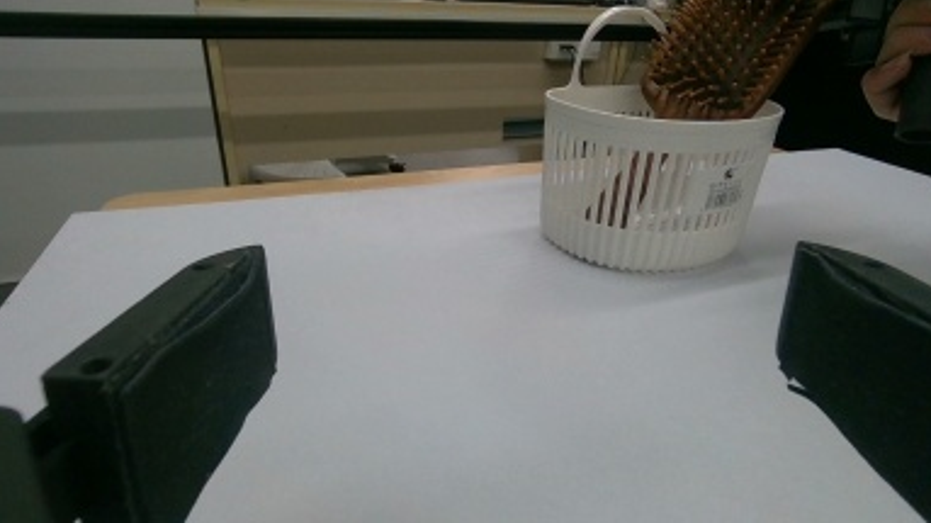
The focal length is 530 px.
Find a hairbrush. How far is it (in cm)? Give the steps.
Pixel: (732, 42)
Opposite edges: (682, 2), (786, 73)
Size in pixels = sqrt((786 - 682)^2 + (73 - 2)^2) = 126 px
Actual size: about 8.1 cm
Distance from the camera = focal length * actual size / size in pixels = 530 * 8.1 / 126 = 34.1 cm
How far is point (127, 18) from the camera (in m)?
0.906
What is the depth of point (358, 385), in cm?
23.6
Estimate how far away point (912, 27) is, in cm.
28.1
